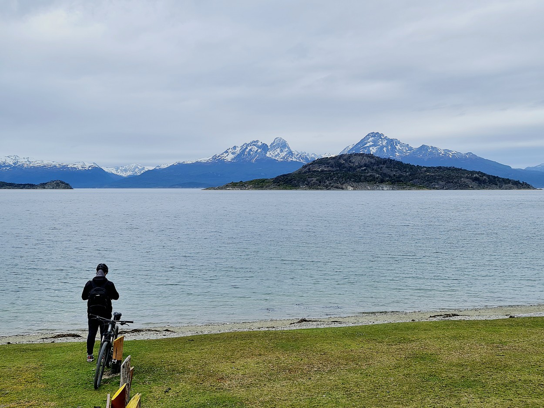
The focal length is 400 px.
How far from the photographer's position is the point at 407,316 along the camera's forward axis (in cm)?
2416

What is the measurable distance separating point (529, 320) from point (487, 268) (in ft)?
77.6

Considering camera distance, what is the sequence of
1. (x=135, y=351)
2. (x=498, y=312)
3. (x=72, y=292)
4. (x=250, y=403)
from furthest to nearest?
(x=72, y=292), (x=498, y=312), (x=135, y=351), (x=250, y=403)

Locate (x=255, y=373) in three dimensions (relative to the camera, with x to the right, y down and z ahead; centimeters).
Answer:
(-53, 533, 1266)

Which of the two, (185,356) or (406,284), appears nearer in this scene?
(185,356)

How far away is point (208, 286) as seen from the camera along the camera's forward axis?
34.2 metres

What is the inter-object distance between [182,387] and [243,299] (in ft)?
61.8

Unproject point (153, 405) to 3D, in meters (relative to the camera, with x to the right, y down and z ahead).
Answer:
(-3.03, 5.17, 10.32)

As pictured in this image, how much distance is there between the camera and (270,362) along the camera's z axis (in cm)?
1373

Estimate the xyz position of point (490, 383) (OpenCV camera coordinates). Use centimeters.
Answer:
(613, 505, 1130)

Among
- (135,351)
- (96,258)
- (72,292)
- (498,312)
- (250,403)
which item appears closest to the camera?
(250,403)

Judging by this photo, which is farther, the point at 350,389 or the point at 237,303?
the point at 237,303

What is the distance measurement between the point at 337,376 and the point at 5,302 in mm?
27184

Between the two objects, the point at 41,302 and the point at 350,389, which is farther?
the point at 41,302

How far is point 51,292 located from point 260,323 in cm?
1871

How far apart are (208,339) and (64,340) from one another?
24.9 ft

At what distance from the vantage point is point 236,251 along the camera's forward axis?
174 feet

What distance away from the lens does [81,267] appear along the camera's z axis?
42625 millimetres

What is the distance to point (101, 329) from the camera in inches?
501

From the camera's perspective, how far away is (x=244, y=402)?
412 inches

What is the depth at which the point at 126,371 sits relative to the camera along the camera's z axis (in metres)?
8.37

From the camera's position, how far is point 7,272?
129 feet

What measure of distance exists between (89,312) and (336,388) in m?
7.72
